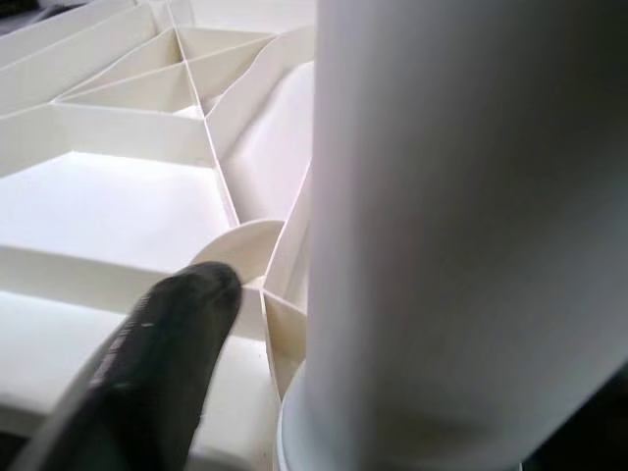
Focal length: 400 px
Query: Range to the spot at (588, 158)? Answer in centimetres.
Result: 4.0 centimetres.
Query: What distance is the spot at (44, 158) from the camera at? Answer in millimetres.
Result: 225 millimetres.
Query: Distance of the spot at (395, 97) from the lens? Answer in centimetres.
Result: 4.7 centimetres.
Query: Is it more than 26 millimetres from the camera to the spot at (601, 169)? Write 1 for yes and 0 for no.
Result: 1
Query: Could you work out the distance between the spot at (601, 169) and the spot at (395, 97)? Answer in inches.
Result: 0.9 inches.
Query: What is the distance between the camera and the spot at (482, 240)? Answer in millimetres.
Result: 48 millimetres.
